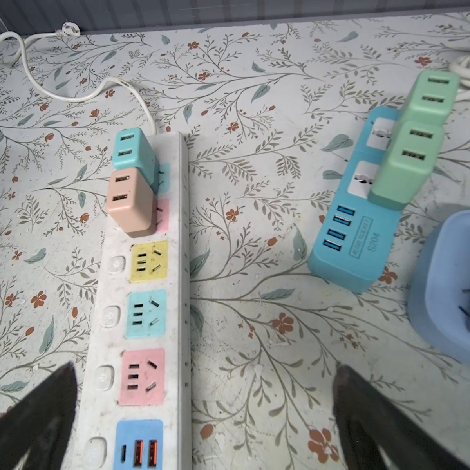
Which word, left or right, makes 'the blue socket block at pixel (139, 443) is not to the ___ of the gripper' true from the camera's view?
right

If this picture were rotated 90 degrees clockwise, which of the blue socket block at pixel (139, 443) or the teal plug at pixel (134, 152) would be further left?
the blue socket block

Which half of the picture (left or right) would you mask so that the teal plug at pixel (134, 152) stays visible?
right

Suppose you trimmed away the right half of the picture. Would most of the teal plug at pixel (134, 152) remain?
yes

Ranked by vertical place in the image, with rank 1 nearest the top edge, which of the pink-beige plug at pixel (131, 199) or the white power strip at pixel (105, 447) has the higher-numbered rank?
the white power strip

